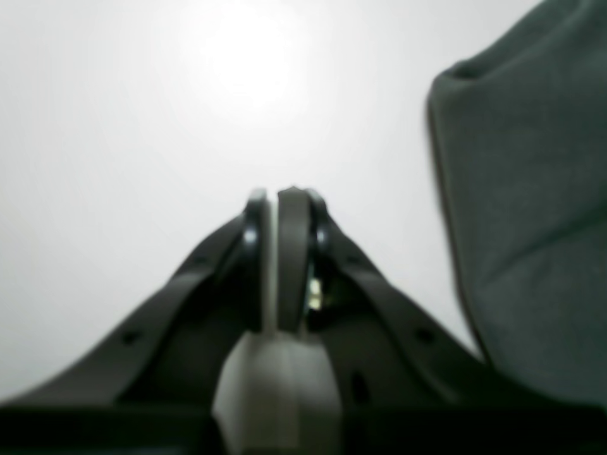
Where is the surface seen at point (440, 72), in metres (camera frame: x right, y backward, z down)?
(0.042, -0.109, -0.048)

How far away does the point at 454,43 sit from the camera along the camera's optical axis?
0.108 meters

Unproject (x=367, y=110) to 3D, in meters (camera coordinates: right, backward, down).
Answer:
(0.020, -0.112, -0.037)

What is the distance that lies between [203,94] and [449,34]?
0.078m

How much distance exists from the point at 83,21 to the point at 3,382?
0.143 metres

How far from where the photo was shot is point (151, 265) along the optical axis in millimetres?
122

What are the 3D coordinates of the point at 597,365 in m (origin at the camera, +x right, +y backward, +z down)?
(0.104, -0.127, 0.049)

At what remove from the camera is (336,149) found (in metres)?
0.114

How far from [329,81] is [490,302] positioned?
0.092 m

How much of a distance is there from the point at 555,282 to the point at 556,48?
75 millimetres

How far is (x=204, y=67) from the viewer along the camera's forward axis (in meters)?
0.110

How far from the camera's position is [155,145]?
4.50 inches

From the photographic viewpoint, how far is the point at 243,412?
13.1 centimetres

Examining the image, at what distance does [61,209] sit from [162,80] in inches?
2.35

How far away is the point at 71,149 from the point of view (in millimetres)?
115

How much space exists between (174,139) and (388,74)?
73 mm

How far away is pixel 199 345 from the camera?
0.247ft

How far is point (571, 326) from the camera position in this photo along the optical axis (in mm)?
126
